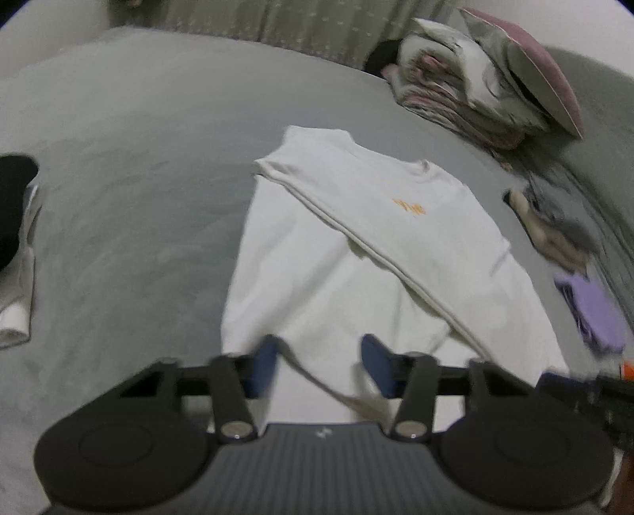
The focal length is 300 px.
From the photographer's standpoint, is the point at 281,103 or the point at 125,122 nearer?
the point at 125,122

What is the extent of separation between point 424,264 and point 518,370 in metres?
0.130

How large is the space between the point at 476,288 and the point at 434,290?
6.3 centimetres

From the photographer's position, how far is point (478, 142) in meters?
0.867

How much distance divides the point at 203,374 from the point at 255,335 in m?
0.073

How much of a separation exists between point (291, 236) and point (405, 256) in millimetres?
99

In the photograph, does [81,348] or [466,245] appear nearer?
[81,348]

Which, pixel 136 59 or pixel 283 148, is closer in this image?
pixel 283 148

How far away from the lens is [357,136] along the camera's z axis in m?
0.455

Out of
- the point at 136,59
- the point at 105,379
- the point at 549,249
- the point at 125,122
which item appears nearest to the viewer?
the point at 105,379

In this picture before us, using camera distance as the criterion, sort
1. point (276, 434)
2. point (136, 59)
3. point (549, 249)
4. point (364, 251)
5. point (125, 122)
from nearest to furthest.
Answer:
1. point (276, 434)
2. point (364, 251)
3. point (125, 122)
4. point (549, 249)
5. point (136, 59)

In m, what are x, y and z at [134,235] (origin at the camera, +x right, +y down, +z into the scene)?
(-0.138, -0.029, 0.183)

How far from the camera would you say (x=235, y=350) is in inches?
5.91

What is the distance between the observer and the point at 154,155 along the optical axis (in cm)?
25.3

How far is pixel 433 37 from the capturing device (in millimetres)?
831

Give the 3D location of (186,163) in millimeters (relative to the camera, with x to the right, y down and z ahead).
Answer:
(-137, -111, 259)

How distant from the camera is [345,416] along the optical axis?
15.0 cm

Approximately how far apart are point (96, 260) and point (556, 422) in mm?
242

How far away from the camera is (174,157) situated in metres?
0.261

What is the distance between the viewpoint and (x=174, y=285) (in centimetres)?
17.1

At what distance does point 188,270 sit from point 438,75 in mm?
1022

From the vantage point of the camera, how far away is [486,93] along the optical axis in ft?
2.283

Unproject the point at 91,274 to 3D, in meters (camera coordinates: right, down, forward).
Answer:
(-0.152, 0.000, 0.151)
